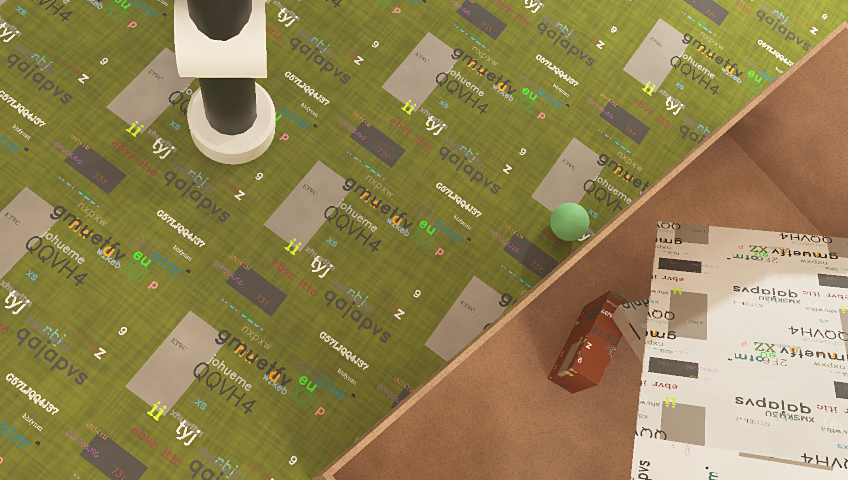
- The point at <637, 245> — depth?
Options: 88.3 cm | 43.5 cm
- 88.3 cm
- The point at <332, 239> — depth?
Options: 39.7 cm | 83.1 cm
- 83.1 cm
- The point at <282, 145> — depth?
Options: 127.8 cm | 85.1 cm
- 85.1 cm
